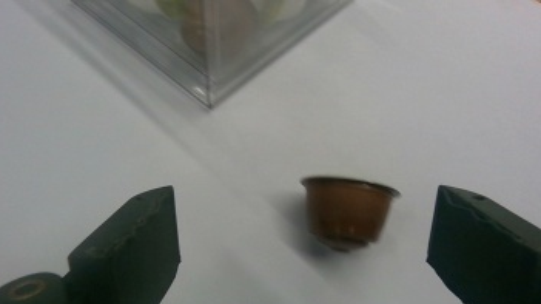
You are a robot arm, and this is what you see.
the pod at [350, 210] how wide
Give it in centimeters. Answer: I'd put it at 4.0 cm.
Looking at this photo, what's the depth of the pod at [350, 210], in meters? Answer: Around 0.166 m.
